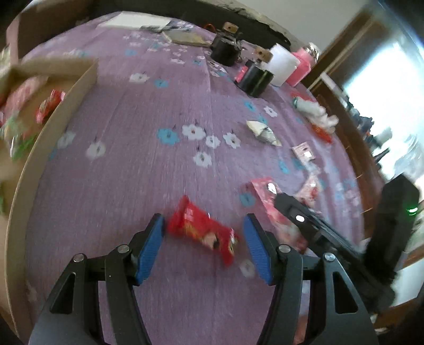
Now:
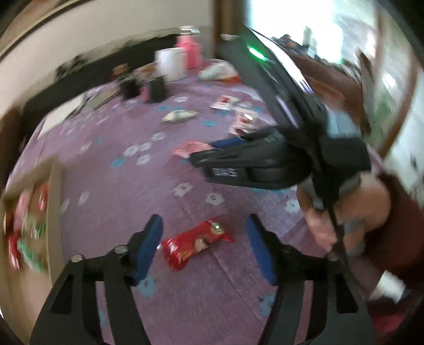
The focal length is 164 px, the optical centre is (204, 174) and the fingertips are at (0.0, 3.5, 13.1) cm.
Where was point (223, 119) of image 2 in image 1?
[295, 172]
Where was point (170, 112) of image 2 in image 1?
[256, 119]
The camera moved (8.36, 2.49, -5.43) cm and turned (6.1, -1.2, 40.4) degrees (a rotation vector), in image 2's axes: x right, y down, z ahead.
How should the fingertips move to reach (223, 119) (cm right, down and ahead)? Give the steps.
In image 1: (295, 172)
Lens distortion: too large to triangulate
Depth by eye ≈ 27.9 cm
Right of the camera ≈ 3.4 cm
Down from the camera ≈ -9.7 cm
From the fingertips = (right, down, depth) − fingertips = (3.4, -9.7, 27.9) − (0.0, 3.5, 13.1) = (3.4, -13.2, 14.8) cm
Would closing now pinch that exact spot? no
